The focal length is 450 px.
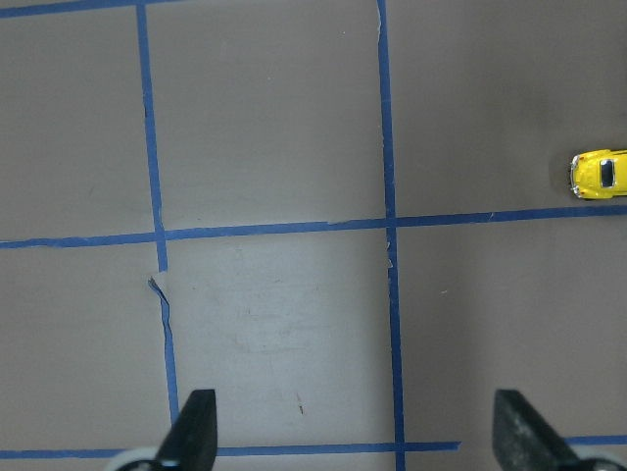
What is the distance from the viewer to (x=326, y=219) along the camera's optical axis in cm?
47.2

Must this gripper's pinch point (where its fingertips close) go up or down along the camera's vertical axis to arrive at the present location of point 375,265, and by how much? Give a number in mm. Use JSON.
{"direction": "up", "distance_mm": 26}

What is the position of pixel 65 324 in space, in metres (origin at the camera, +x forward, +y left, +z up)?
(0.498, 0.278, -0.099)

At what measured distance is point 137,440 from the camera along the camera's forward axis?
506 mm

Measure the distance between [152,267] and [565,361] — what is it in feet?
1.47

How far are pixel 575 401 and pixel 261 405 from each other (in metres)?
0.33

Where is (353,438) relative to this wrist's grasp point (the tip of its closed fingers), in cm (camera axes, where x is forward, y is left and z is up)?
(33.1, -2.6, -16.2)

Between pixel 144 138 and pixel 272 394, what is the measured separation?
12.03 inches

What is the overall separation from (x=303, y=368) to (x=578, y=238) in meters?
0.31

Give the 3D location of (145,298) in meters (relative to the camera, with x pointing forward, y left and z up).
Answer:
(0.491, 0.187, -0.069)

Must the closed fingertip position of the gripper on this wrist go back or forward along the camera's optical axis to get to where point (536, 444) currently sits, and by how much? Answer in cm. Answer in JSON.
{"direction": "back", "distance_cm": 4.4}

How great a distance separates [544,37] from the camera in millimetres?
444

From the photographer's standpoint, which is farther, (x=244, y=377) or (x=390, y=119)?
(x=244, y=377)

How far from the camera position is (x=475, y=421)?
1.580 feet

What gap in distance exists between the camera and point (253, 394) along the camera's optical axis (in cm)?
49.3

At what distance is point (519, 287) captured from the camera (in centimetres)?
46.6

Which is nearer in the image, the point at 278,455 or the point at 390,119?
the point at 390,119

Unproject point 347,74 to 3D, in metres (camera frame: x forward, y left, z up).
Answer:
(0.459, -0.030, 0.162)

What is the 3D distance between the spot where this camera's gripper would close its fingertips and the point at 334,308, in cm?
32.0

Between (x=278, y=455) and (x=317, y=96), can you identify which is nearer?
(x=317, y=96)

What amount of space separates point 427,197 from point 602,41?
0.23 metres

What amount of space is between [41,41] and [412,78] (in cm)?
38.9

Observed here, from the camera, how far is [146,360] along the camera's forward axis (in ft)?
1.63

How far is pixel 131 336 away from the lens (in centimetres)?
49.6

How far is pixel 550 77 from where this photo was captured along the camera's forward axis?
1.467 ft
